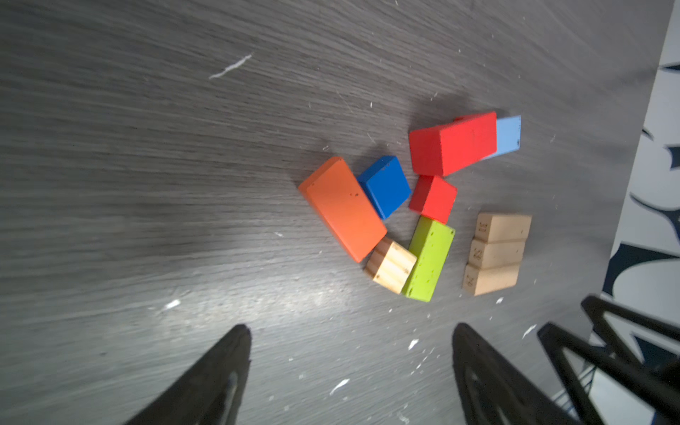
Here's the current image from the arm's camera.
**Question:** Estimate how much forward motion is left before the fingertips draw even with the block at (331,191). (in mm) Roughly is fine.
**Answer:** 66 mm

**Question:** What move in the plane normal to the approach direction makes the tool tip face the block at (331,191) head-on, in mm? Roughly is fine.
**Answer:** 8 mm left, 31 mm up

